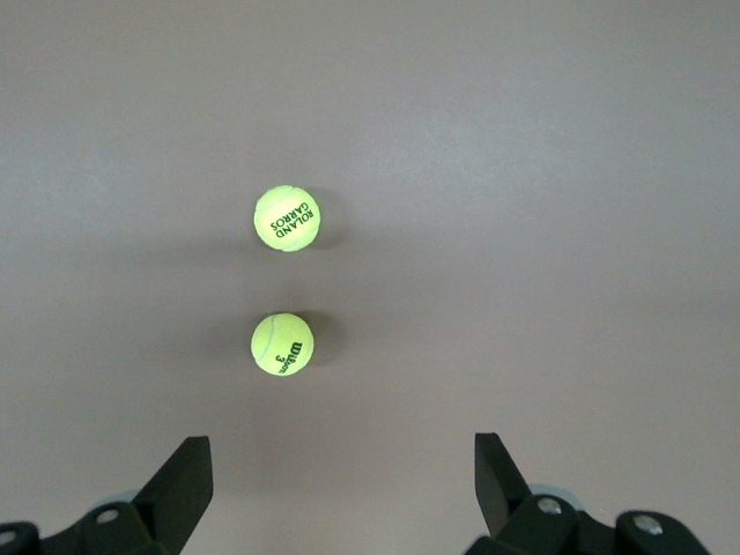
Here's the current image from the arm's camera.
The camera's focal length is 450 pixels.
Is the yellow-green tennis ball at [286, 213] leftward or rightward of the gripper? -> left
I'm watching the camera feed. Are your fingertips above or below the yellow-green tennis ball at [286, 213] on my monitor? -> below
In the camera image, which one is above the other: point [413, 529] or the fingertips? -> the fingertips
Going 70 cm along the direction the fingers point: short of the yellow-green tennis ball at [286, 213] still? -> nope
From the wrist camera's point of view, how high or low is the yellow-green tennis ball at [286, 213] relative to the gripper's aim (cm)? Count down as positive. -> -9.2
